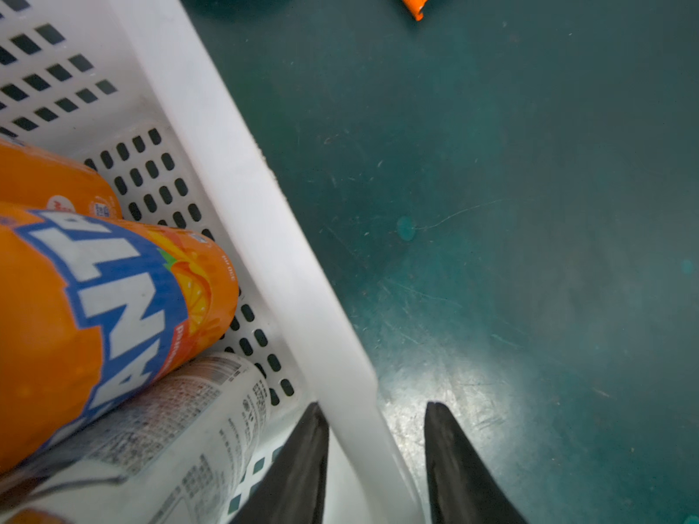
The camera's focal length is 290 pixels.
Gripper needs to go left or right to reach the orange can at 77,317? Left.
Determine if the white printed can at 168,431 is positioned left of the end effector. yes
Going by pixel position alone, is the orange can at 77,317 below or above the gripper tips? Above.
